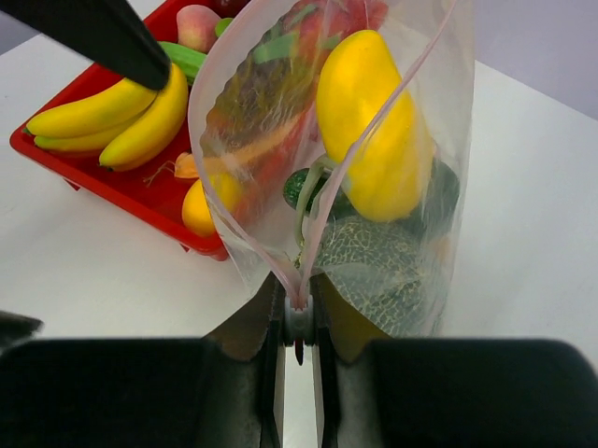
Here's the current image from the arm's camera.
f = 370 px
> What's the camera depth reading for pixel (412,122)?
21.2 centimeters
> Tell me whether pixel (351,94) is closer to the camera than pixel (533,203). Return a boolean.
true
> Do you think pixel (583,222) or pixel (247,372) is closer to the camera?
pixel (247,372)
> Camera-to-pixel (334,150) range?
22.5 centimeters
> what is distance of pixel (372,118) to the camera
20.8 centimeters
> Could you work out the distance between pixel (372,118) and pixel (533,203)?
34.8 centimeters
